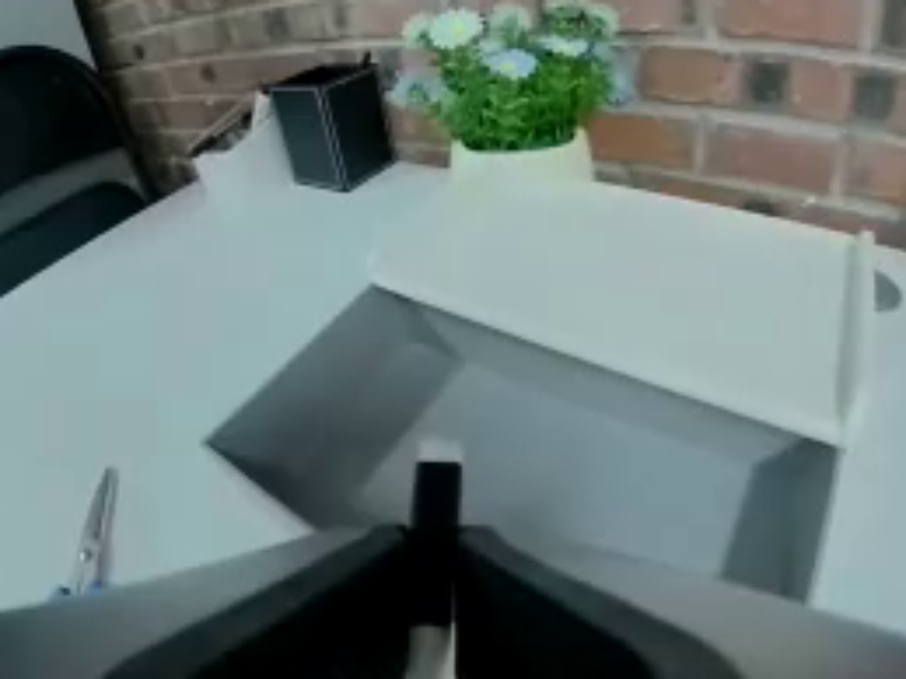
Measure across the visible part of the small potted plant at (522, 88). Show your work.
Physical size ~ 19.2 cm
Edges: (393, 93), (624, 85)
Apparent size = sqrt((624 - 393)**2 + (93 - 85)**2) = 231 px
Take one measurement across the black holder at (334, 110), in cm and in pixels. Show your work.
Physical size ~ 10.9 cm
Edges: (286, 142), (383, 113)
Apparent size = sqrt((383 - 286)**2 + (142 - 113)**2) = 101 px
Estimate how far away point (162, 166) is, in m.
0.944
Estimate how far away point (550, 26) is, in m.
0.404
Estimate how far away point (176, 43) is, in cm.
72.1
